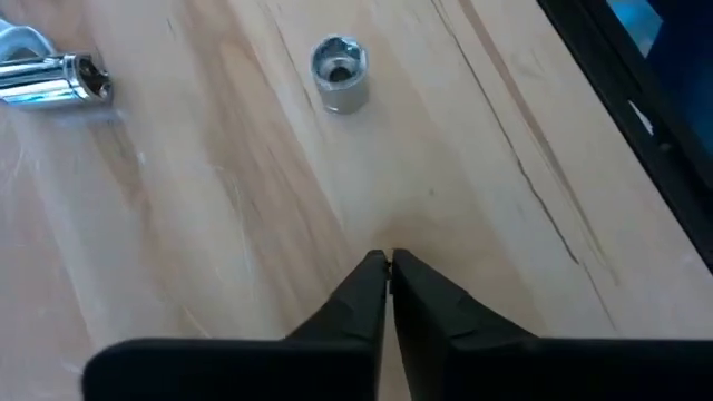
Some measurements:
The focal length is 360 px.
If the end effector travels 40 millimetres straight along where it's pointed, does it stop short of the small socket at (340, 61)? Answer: no
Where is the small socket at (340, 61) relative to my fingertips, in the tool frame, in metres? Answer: 0.016 metres left; 0.059 metres up; 0.027 metres forward
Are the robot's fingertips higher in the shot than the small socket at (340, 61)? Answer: no
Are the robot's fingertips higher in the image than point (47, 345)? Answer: yes
